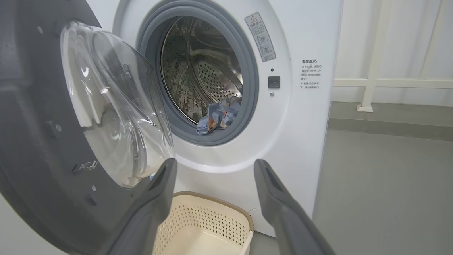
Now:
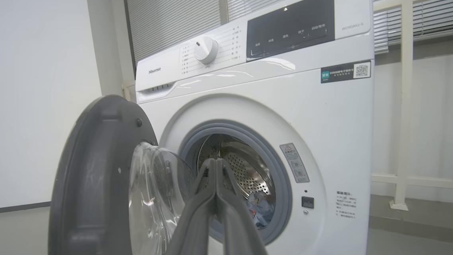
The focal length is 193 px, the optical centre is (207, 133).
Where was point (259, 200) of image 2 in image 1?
[230, 103]
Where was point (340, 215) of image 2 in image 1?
[304, 87]
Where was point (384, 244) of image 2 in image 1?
[347, 141]
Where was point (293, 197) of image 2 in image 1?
[260, 79]
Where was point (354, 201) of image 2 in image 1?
[319, 69]
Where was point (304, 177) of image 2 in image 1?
[270, 53]
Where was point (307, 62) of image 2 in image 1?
out of view
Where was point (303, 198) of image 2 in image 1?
[269, 78]
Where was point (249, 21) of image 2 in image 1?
out of view
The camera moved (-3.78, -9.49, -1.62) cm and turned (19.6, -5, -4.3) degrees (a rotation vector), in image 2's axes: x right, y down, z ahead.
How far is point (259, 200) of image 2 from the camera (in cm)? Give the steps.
Same point in image 1: (230, 103)
Lens distortion: small
Corrected for the turn = (230, 103) rotated by (-19.6, 5, 4.3) degrees = (247, 172)
Parallax in y = 172 − 200 = -28 px
Pixels from centre = 172 − 133 = 39 px
Depth = (focal length × move down − pixels from centre × move ahead) ÷ parallax = (193 × (-9.49) − 39 × (-1.62)) ÷ (-28) = (-1831.57 − (-63.18)) ÷ (-28) = -1768.39 ÷ (-28) = 63.2 cm
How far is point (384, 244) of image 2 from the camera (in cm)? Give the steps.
Same point in image 1: (347, 141)
Lens distortion: too large to triangulate
Depth ≈ 77.6 cm
